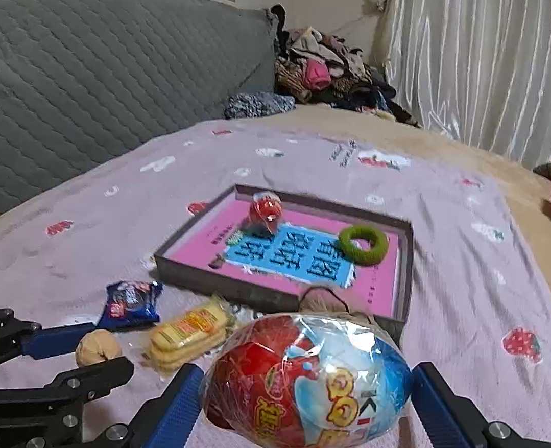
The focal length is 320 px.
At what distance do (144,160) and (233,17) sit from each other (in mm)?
1063

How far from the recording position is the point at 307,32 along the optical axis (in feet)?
6.107

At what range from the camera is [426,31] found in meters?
1.940

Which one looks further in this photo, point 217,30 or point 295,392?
point 217,30

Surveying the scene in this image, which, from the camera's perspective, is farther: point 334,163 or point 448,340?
point 334,163

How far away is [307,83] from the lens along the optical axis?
1708 millimetres

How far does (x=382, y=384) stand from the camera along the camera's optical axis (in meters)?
0.082

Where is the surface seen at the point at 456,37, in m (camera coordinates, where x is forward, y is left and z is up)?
(1.866, -1.332, 1.576)

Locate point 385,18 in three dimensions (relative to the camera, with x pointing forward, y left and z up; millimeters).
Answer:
(2137, -840, 1801)

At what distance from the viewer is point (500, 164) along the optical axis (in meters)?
1.137

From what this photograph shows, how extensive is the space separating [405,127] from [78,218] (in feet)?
4.733

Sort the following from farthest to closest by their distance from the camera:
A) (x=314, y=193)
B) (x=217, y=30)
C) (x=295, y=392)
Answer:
(x=217, y=30) → (x=314, y=193) → (x=295, y=392)

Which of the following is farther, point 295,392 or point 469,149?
point 469,149

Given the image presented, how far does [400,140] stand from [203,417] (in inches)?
46.72

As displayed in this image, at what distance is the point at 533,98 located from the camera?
71.76 inches

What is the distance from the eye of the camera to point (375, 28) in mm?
2219

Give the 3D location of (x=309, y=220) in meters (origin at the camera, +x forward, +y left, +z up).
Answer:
(0.504, -0.054, 0.005)

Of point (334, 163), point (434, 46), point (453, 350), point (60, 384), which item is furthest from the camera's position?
point (434, 46)

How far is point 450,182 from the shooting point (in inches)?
28.49

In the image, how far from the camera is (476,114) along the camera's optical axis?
6.816 ft

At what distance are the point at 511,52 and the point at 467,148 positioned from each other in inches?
61.05

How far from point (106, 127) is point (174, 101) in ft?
1.060

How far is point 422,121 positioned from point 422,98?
0.201m
